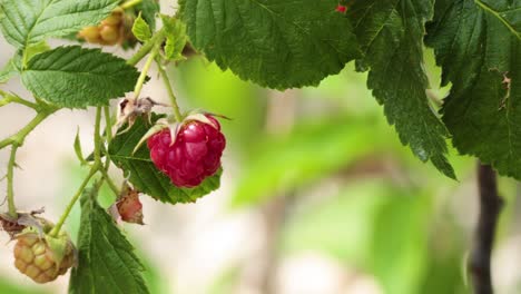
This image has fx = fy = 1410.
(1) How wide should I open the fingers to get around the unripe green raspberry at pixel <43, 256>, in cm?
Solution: About 1.5 centimeters
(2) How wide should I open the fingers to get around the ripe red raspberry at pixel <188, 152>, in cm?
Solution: About 1.8 centimeters
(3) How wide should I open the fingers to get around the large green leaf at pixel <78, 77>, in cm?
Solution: About 1.5 centimeters
